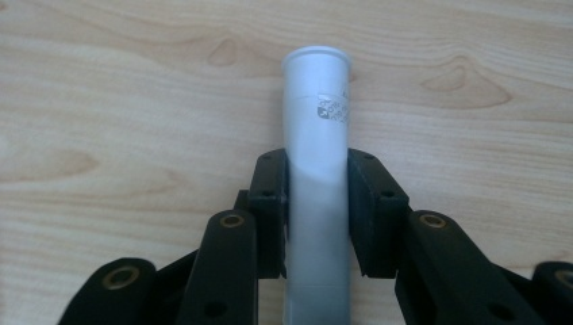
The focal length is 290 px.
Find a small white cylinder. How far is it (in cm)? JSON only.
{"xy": [316, 64], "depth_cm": 8.5}
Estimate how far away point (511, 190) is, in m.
0.11
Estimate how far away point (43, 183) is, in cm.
11.2
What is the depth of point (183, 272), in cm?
6.8
